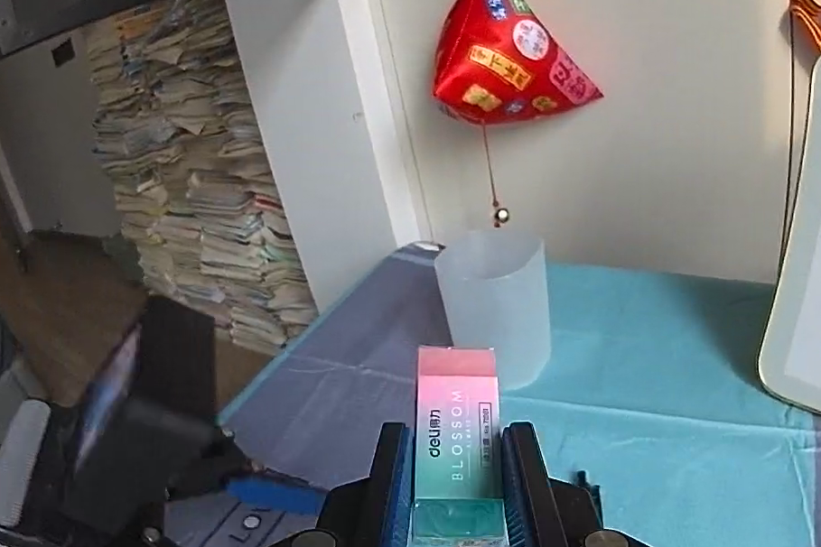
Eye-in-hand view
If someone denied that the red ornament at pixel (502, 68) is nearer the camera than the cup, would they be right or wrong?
Right.
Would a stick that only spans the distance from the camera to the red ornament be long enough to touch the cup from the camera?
Yes.
